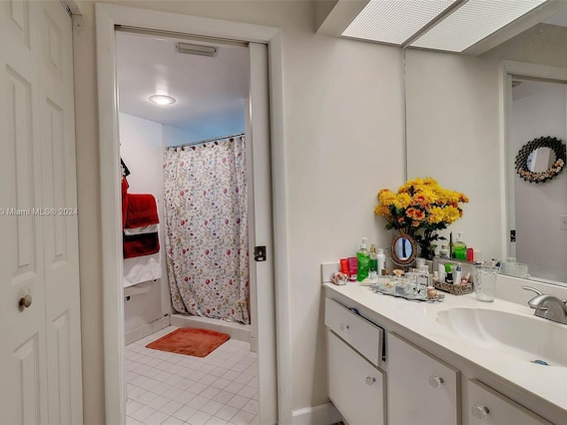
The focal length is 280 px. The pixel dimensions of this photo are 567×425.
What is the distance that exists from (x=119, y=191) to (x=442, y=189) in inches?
64.3

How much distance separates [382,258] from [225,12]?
4.85ft

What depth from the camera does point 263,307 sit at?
1.49m

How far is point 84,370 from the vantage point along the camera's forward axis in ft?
4.00

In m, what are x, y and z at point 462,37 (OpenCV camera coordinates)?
(0.90, -0.88, 1.48)

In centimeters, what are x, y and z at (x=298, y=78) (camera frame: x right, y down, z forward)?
(8, -71, 151)

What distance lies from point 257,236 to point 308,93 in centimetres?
81

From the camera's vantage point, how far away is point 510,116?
1.24 metres

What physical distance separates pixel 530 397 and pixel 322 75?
4.89 feet

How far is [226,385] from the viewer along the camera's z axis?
193cm

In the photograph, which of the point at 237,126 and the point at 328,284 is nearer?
the point at 328,284

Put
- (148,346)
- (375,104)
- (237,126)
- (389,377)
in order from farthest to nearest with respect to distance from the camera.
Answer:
(237,126)
(148,346)
(375,104)
(389,377)

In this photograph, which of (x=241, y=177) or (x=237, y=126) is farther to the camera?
(x=237, y=126)

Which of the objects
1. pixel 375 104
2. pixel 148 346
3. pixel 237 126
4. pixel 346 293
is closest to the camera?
pixel 346 293

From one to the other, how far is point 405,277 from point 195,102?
215cm

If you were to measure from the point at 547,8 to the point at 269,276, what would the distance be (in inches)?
62.3

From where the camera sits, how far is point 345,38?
159 centimetres

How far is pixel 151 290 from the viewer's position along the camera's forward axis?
2791 millimetres

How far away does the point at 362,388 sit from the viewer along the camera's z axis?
4.00 feet

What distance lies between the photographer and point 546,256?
1.14 meters

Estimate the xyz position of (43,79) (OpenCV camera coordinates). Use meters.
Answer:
(-0.84, -0.47, 0.95)

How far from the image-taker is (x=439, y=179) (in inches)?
63.1
